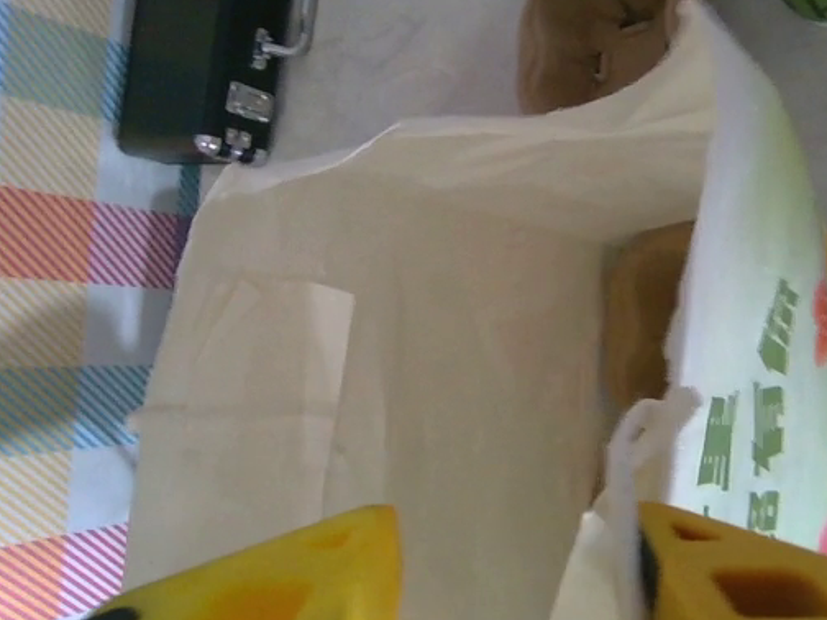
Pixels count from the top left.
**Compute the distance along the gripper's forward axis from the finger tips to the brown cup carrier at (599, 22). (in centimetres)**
33.8 cm

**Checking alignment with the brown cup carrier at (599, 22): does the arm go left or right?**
Right

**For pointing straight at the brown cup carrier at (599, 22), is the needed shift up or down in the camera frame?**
Up

